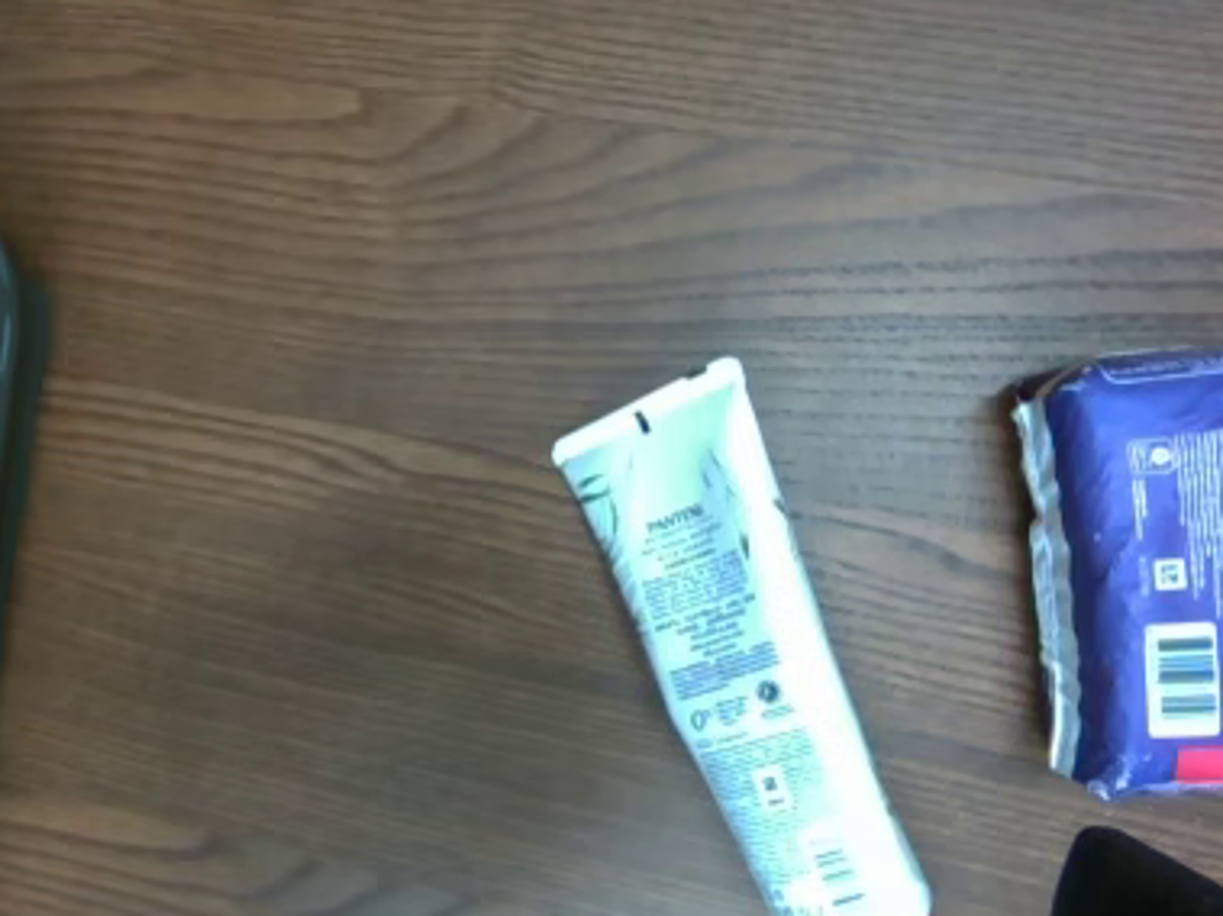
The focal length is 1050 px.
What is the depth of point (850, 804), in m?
0.323
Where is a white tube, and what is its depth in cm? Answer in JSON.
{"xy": [669, 475], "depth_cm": 34.6}
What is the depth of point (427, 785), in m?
0.390
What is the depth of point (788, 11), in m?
0.364
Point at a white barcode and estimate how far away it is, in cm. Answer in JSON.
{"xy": [1179, 640], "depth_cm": 29.8}
